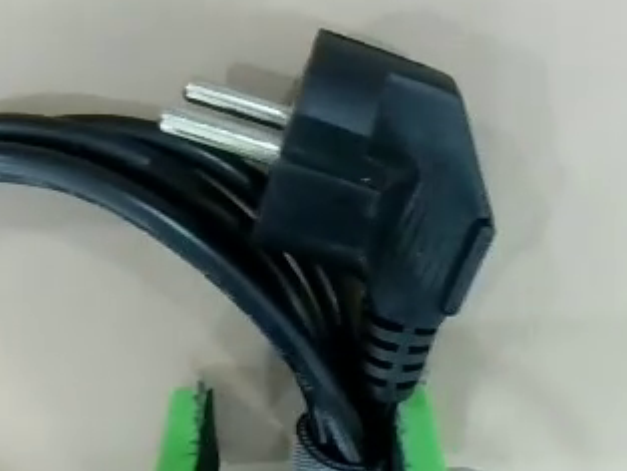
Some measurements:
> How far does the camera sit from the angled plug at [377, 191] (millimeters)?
Depth: 112 millimetres.
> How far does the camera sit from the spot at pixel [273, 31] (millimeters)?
Depth: 129 millimetres.
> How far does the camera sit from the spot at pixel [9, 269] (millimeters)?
Depth: 146 millimetres.
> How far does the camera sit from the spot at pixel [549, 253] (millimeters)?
Depth: 141 millimetres.
